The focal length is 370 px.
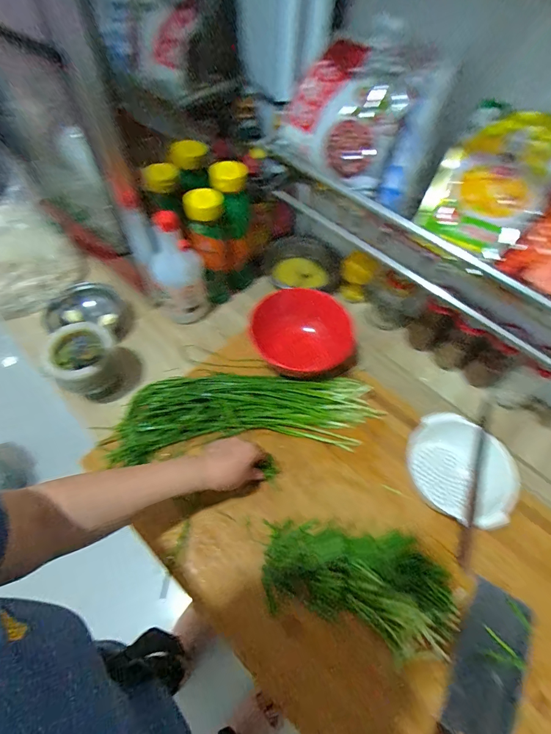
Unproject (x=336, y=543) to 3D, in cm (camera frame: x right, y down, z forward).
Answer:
(8.5, 24.7, 51.1)

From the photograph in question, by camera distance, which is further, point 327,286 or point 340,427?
point 327,286

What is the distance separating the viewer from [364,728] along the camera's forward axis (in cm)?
42.1

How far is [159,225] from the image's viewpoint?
2.006 feet

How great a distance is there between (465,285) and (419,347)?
6.20 inches

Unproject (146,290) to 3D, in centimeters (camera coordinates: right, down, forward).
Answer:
(-26.4, -15.6, 75.1)

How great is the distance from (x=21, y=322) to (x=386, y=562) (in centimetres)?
81.8

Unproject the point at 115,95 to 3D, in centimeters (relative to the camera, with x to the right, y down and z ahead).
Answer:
(-32.1, -54.4, 73.5)

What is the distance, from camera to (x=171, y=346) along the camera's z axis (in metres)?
0.727

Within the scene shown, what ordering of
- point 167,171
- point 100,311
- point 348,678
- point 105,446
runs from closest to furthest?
point 348,678 → point 105,446 → point 167,171 → point 100,311

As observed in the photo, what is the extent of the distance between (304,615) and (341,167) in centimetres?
60.5

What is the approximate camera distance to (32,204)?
0.749 meters

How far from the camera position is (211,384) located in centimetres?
60.7

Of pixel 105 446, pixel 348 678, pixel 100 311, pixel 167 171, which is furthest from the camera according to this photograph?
pixel 100 311

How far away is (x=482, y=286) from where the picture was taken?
602 millimetres

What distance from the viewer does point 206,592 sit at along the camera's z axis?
1.582 ft

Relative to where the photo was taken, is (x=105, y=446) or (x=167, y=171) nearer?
(x=105, y=446)

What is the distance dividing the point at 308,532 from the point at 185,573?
17.5 cm

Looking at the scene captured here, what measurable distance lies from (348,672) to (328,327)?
0.504 meters

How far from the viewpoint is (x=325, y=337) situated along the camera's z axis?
0.685 m

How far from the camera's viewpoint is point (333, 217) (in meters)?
0.711

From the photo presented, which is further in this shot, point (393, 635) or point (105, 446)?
point (105, 446)

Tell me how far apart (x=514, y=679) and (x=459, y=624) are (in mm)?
78
